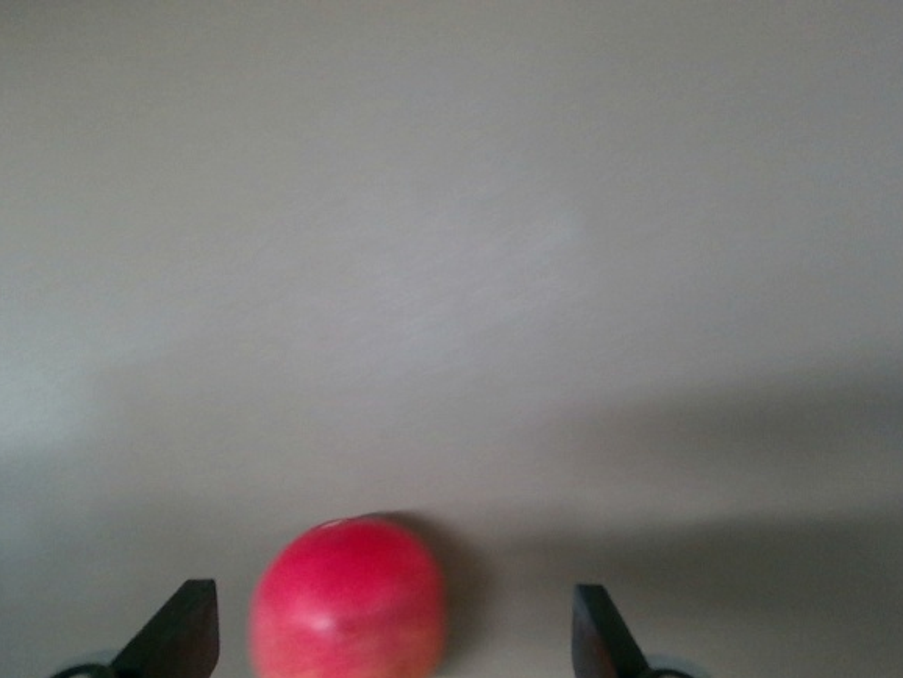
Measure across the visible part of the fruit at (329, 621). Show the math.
Actual size ~ 7.4 cm
Edges: (250, 621), (446, 621)
Size in pixels = 446 - 250 = 196 px
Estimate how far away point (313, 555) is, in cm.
22.4
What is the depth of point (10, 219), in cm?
33.1
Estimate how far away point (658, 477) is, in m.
0.242
